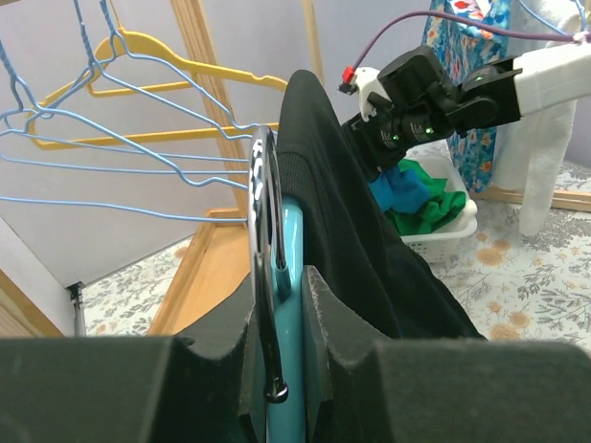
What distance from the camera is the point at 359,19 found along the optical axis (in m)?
0.91

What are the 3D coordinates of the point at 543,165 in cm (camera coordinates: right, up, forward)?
(40.3, 9.2, 61.2)

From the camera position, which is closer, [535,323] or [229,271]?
[535,323]

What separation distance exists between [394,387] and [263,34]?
88.4cm

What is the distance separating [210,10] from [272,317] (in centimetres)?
79.1

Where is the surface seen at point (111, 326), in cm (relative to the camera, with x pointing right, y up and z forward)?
(-36.9, -21.1, 74.0)

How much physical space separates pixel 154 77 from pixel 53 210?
1.147ft

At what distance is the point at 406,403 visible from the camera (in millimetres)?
30

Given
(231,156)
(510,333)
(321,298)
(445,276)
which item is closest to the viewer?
(321,298)

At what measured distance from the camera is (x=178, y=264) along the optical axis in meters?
0.85

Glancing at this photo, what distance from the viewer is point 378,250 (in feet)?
0.92

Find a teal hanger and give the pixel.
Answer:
(285,309)

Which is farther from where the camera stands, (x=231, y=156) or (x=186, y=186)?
(x=186, y=186)

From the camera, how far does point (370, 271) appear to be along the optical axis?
22.8cm

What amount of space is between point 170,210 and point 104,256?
0.19m

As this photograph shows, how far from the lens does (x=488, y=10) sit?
1.836ft

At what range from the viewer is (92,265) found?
867 mm

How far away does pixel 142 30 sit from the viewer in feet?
2.29
